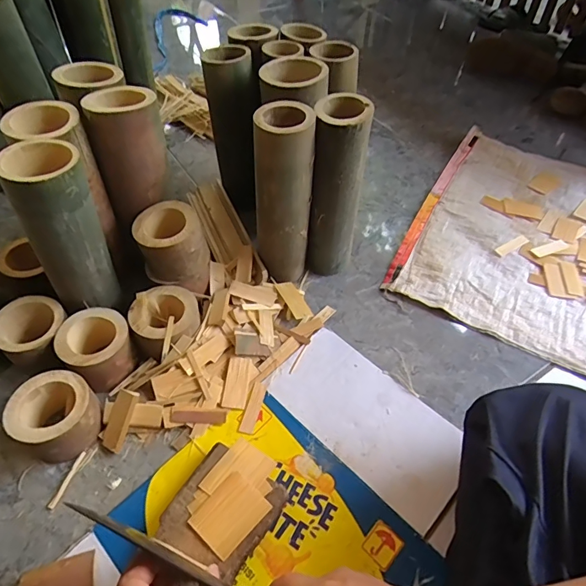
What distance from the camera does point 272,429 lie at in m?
0.56

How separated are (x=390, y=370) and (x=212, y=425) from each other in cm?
26.4

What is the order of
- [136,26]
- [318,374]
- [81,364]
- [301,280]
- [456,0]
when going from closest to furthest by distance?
[81,364] → [318,374] → [301,280] → [136,26] → [456,0]

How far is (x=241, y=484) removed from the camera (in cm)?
47.8

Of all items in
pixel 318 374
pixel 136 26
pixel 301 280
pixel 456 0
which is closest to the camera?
pixel 318 374

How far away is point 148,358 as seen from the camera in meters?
0.61

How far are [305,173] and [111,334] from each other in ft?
1.14

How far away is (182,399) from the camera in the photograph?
1.839 feet

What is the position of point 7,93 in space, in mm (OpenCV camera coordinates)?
(-507, -355, 744)

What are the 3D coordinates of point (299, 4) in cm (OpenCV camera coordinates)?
(2.6, -122.1, 177.5)

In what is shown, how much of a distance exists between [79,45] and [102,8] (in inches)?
3.60

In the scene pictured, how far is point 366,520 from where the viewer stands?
1.617 feet

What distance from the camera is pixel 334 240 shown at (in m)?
0.67

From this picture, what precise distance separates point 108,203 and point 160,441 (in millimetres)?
344

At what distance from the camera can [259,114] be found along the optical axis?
1.779 ft

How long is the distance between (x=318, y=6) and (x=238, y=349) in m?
1.79

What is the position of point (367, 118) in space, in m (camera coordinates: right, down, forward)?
(0.096, -0.226, 0.542)

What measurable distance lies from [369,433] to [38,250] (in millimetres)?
482

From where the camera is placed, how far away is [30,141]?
480 millimetres

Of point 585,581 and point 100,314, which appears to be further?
point 100,314

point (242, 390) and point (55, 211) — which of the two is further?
point (242, 390)

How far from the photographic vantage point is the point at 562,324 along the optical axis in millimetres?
685
